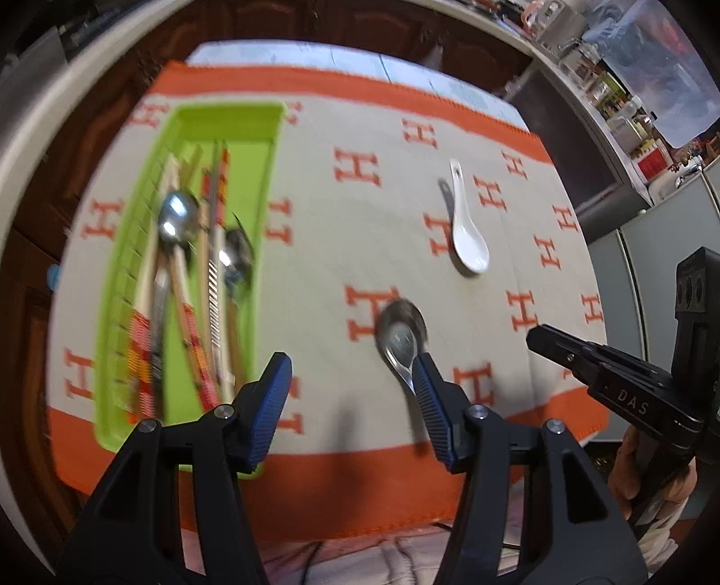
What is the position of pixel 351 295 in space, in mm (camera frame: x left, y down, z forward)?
(2, 10, 223)

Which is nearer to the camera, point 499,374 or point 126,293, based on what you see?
point 126,293

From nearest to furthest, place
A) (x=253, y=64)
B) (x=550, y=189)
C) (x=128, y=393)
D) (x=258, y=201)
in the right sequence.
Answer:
(x=128, y=393) < (x=258, y=201) < (x=253, y=64) < (x=550, y=189)

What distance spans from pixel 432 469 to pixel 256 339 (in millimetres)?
180

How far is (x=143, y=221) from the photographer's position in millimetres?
176

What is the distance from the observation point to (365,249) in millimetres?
239

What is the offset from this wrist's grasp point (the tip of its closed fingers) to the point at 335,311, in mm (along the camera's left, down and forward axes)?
(14, -13, 85)

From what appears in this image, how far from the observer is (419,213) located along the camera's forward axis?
267 millimetres

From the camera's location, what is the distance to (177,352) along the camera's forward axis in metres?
0.174

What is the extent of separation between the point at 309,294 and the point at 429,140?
9.88 inches

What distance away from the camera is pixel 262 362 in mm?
189

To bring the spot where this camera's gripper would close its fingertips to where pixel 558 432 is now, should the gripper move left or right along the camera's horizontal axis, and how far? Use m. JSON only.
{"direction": "right", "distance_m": 0.062}

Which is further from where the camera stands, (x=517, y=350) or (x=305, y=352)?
(x=517, y=350)

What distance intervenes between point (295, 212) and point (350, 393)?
158mm

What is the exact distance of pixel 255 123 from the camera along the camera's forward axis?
23.0 centimetres

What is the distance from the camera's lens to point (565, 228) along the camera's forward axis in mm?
339

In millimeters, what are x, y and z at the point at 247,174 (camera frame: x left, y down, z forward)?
(100, -102, 234)

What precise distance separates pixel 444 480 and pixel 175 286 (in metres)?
0.271

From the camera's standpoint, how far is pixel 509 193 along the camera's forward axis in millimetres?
323

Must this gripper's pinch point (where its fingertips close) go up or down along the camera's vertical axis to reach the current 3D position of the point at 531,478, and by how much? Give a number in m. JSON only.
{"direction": "down", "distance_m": 0.024}

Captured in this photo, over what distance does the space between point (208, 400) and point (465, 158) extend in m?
0.383

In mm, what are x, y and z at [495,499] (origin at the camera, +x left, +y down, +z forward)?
(-32, 48, 41)

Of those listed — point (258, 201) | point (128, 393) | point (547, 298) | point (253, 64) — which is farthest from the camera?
point (253, 64)

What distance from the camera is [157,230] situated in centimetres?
17.7

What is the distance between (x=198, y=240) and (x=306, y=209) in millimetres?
99

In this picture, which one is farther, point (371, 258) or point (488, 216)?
point (488, 216)

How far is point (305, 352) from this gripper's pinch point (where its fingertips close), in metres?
0.080
